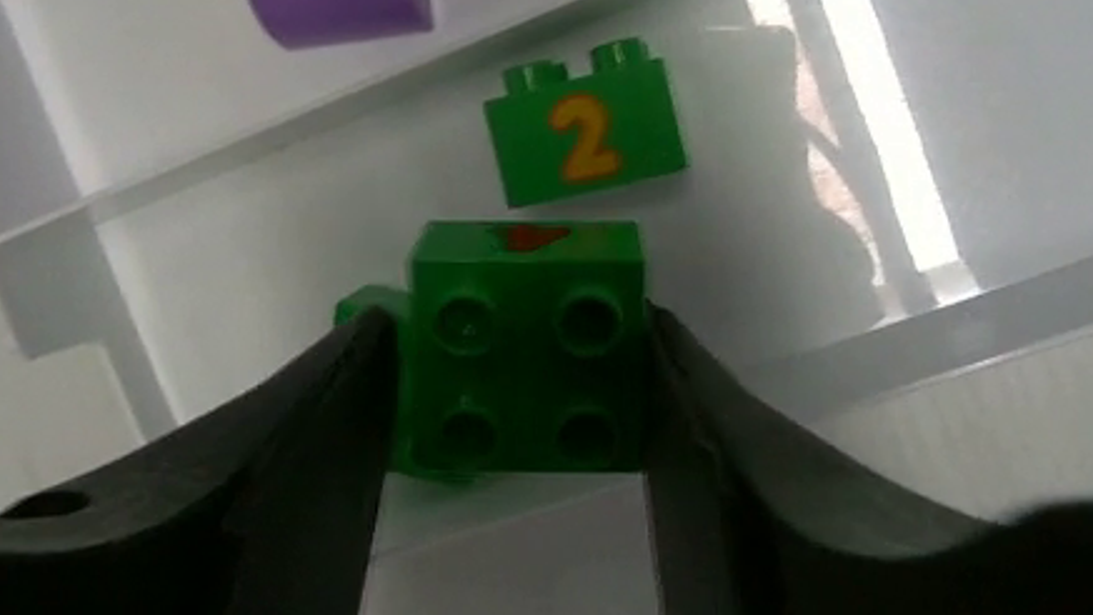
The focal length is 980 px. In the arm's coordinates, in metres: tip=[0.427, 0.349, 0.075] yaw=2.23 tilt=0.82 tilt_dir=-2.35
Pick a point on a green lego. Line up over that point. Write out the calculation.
Green lego: pixel (599, 131)
Going straight down, the gripper lands at: (517, 328)
Offset right in the picture ≈ 0.010 m
Offset up in the picture ≈ 0.030 m
Picture right, in the arm's axes = (cos(yaw), sin(yaw)) = (cos(2.23), sin(2.23)) = (-0.612, 0.790)
Picture up, in the arm's axes = (-sin(yaw), cos(yaw)) = (-0.790, -0.612)
Move = offset right × picture right + offset up × picture up = 0.010 × (-0.612, 0.790) + 0.030 × (-0.790, -0.612) = (-0.030, -0.010) m
Target = tip + move = (0.427, 0.349) + (-0.030, -0.010) = (0.397, 0.339) m
Length of the move = √((-0.030)² + (-0.010)²) = 0.032 m
Lined up before the move (within 0.02 m)? 0.032 ≥ 0.02, so no
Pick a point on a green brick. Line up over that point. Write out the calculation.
Green brick: pixel (526, 318)
Going straight down, the gripper lands at: (517, 328)
Offset right in the picture ≈ 0.002 m
Offset up in the picture ≈ 0.003 m
Picture right, in the arm's axes = (cos(yaw), sin(yaw)) = (cos(2.23), sin(2.23)) = (-0.612, 0.790)
Picture up, in the arm's axes = (-sin(yaw), cos(yaw)) = (-0.790, -0.612)
Move = offset right × picture right + offset up × picture up = 0.002 × (-0.612, 0.790) + 0.003 × (-0.790, -0.612) = (-0.004, 0.000) m
Target = tip + move = (0.427, 0.349) + (-0.004, 0.000) = (0.423, 0.349) m
Length of the move = √((-0.004)² + 0.000²) = 0.004 m
Lined up before the move (within 0.02 m)? 0.004 < 0.02, so yes
